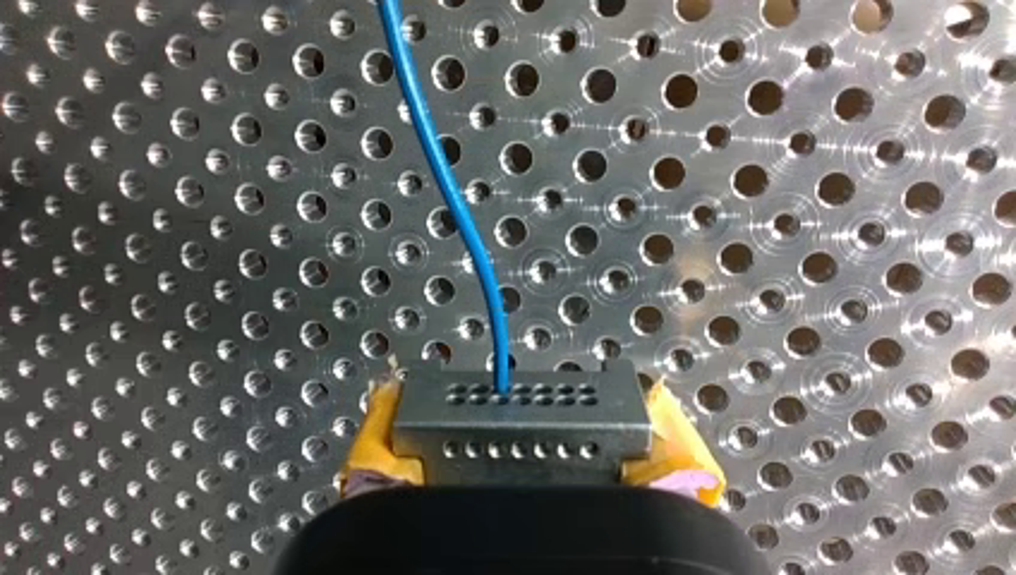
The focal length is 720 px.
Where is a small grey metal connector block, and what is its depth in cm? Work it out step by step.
Location: (552, 434)
Edge pixels: (396, 421), (650, 421)
Apparent size = 650 - 396 = 254 px
True size ≈ 4.1 cm
Distance from the camera = focal length * true size / apparent size = 720 * 4.1 / 254 = 11.6 cm
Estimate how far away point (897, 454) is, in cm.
19.5
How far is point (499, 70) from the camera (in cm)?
18.8
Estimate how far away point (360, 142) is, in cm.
20.3
